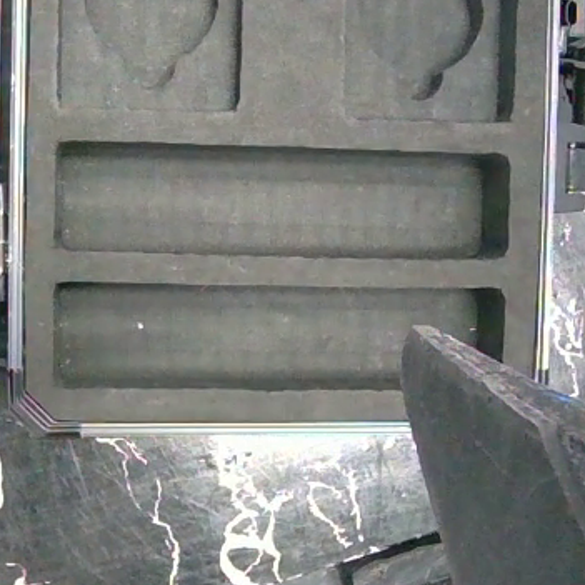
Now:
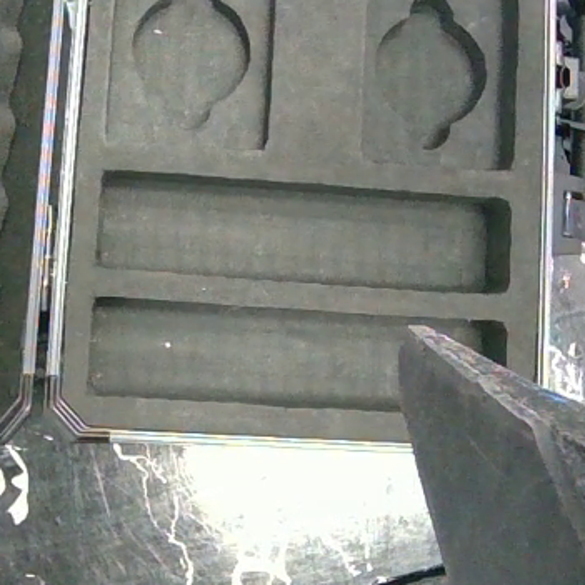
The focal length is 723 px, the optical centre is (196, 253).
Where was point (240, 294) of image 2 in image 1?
[215, 272]
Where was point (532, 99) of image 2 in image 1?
[534, 39]
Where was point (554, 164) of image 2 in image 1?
[557, 113]
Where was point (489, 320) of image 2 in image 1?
[485, 288]
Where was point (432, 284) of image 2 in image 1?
[423, 248]
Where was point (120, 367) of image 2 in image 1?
[90, 351]
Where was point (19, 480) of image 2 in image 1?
out of view
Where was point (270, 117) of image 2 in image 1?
[242, 72]
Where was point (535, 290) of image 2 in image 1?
[536, 255]
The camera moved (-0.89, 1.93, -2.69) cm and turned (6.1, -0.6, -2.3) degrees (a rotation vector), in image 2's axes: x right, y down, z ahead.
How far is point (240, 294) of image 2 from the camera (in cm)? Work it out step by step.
In image 1: (215, 272)
Lens distortion: small
Without the rotation = (215, 272) rotated by (-6.1, 0.6, 2.3) degrees = (220, 350)
Parallax in y = 350 - 294 = 56 px
Pixels from centre = 350 - 253 = 97 px
Depth = (focal length * move down - pixels from centre * move ahead) / parallax = (723 * 1.93 - 97 * (-2.69)) / 56 = (1395.39 - (-260.93)) / 56 = 1656.32 / 56 = 29.6 cm
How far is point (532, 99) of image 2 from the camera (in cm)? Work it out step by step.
In image 1: (534, 39)
Lens distortion: small
Without the rotation = (534, 39) rotated by (-6.1, 0.6, 2.3) degrees = (542, 133)
Parallax in y = 133 - 99 = 34 px
Pixels from centre = 133 - 253 = -120 px
Depth = (focal length * move down - pixels from centre * move ahead) / parallax = (723 * 1.93 - (-120) * (-2.69)) / 34 = (1395.39 - 322.8) / 34 = 1072.59 / 34 = 31.5 cm
